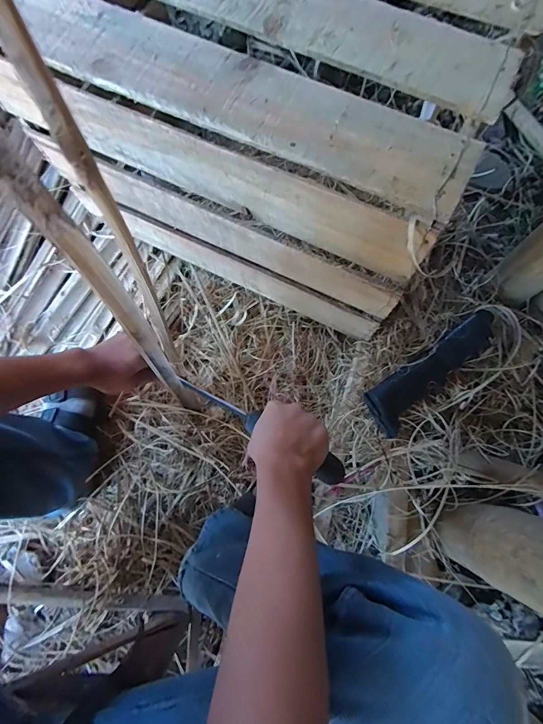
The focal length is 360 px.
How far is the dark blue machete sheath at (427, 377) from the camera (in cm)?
61.4
